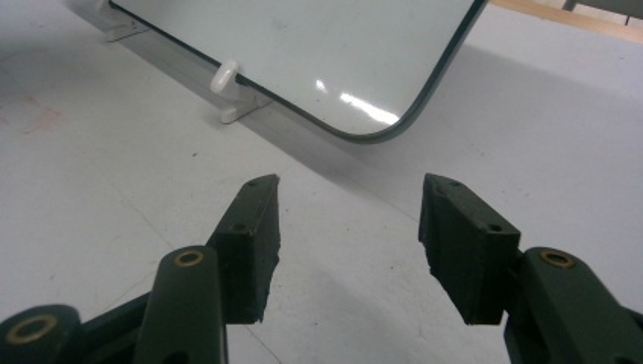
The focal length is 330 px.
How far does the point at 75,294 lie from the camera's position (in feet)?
0.47

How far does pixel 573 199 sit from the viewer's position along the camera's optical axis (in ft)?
0.59

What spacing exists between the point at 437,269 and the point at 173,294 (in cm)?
6.8

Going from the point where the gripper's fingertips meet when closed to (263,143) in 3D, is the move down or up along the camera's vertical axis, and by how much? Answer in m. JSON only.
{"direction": "up", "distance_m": 0.031}

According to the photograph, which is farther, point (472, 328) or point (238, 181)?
point (238, 181)

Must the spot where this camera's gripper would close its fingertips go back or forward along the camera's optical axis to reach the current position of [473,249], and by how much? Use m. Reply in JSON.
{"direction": "back", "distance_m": 0.039}

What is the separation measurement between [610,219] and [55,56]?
40.6cm

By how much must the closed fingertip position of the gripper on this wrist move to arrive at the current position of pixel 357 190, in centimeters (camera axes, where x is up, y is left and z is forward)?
(0.2, -1.1, 7.1)

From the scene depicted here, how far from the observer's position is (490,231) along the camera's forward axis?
7.0 centimetres

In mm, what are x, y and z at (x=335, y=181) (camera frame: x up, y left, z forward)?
(0, -8, 187)

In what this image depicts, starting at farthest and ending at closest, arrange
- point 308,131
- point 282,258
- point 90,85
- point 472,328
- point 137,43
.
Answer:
point 137,43 > point 90,85 > point 308,131 > point 282,258 > point 472,328

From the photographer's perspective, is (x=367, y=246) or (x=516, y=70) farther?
(x=516, y=70)

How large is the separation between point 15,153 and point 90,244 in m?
0.10

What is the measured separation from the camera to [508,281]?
2.79 inches

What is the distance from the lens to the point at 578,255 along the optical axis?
158 mm

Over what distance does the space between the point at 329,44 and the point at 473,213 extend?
0.13 metres

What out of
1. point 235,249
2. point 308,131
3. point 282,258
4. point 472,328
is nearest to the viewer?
point 235,249

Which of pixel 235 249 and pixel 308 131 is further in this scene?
pixel 308 131

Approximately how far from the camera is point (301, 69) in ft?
0.60

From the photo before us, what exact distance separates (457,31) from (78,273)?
20.6cm

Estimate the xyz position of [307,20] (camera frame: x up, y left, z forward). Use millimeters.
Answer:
(91, 8, 185)

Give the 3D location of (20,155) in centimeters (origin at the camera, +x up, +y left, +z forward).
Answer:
(1.6, 18.2, 19.9)

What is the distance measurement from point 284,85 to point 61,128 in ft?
0.51

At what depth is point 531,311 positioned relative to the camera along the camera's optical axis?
0.203 feet

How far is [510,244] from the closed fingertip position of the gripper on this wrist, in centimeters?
5.3

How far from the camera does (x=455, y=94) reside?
0.793 feet

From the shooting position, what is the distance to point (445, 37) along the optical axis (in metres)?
0.15
